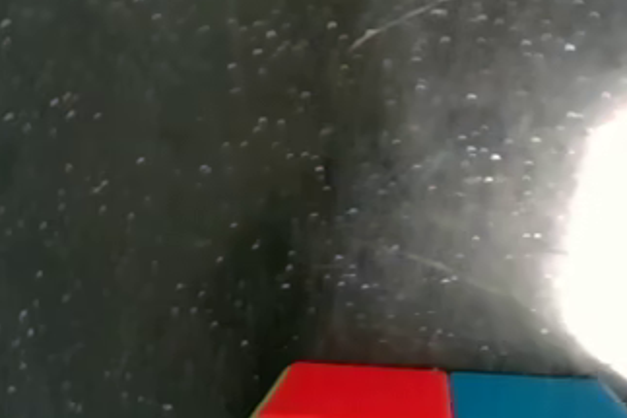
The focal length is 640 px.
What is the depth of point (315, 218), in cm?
9.9
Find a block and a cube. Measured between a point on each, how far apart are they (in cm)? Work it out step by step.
Block: pixel (503, 401), depth ~ 9.1 cm
Cube: pixel (327, 393), depth ~ 8.9 cm
Offset in the image plane ~ 2.5 cm
Depth offset = 9.1 - 8.9 = 0.2 cm
Distance = sqrt(offset in the image plane**2 + depth offset**2) = sqrt(2.5**2 + 0.2**2) = 2.5 cm
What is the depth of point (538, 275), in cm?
10.0
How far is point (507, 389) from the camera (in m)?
0.10
